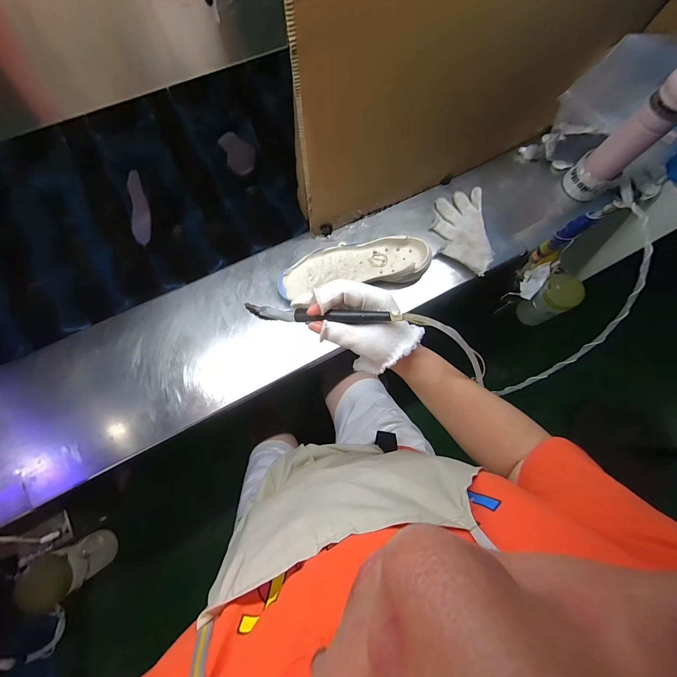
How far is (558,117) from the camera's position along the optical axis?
674mm

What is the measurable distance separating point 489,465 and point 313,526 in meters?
0.24

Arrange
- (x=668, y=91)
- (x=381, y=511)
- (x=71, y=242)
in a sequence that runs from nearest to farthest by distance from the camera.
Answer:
1. (x=381, y=511)
2. (x=668, y=91)
3. (x=71, y=242)

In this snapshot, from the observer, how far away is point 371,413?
2.067 ft

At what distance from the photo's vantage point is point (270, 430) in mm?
1045

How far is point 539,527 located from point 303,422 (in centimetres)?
89.4

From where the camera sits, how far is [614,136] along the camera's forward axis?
0.62 meters

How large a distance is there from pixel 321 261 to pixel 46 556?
2.204 feet

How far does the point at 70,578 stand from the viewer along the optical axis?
1.703 feet

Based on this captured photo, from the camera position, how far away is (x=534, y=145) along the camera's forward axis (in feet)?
2.39

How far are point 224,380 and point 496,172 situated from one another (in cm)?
74.1

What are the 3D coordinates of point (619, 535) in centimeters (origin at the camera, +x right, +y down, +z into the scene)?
(16.9, 11.9, 19.4)

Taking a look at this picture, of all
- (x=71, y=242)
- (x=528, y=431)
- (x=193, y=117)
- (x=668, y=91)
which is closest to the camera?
(x=528, y=431)

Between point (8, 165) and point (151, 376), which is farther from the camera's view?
point (8, 165)

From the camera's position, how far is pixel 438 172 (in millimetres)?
694

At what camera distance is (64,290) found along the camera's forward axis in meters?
0.63

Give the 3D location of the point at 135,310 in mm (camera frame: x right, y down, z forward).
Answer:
(-367, -51, 582)

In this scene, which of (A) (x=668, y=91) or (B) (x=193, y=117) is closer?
(A) (x=668, y=91)

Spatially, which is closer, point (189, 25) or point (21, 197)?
point (189, 25)

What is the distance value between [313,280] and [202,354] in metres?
0.24

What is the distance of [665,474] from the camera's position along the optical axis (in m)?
1.15

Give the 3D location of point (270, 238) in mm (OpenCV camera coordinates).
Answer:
(-151, -222, 711)

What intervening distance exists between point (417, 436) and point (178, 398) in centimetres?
42.6
